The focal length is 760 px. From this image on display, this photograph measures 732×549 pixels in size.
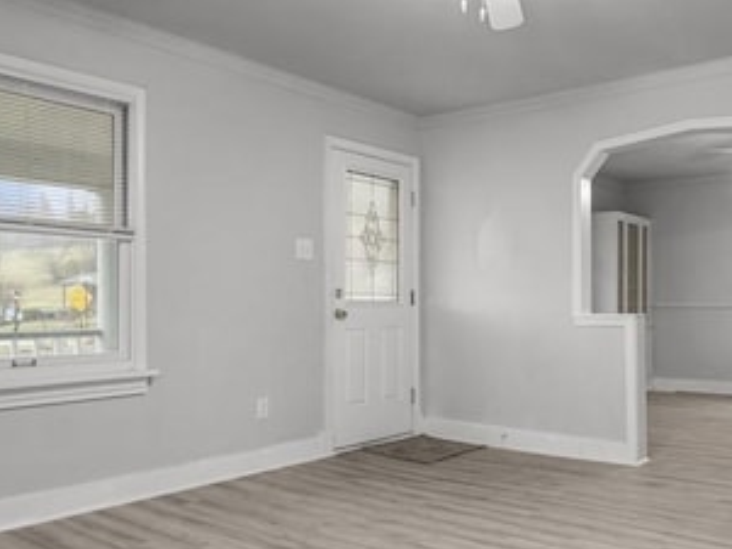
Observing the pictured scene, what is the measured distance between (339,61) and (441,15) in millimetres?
973

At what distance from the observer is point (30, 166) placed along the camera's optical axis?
12.9ft

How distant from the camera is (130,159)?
4304 mm

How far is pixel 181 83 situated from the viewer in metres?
4.52

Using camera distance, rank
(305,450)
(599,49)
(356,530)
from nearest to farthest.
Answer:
(356,530) < (599,49) < (305,450)

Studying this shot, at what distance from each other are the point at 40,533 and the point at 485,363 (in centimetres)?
306

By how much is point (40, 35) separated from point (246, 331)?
1.86 metres

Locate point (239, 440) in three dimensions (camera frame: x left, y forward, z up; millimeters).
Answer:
(734, 4681, -1008)

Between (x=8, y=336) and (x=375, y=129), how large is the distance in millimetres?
2817

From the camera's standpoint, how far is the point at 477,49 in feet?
14.3

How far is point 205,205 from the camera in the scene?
15.0 ft

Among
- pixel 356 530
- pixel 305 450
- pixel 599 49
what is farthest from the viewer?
pixel 305 450

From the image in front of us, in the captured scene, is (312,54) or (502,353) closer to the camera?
(312,54)

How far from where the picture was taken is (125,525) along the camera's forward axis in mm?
3698

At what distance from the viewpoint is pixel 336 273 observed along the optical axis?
5.28 metres

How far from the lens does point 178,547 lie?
10.9 feet

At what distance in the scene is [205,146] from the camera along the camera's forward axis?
461 cm

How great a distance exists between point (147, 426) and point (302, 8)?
231 cm

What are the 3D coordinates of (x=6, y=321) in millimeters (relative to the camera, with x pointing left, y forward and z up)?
(1651, 3860, -236)

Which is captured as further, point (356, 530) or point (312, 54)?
point (312, 54)

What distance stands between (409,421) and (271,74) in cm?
268

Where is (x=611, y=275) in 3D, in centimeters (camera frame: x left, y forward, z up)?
(-262, 780, -1)

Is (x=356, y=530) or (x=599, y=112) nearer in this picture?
(x=356, y=530)
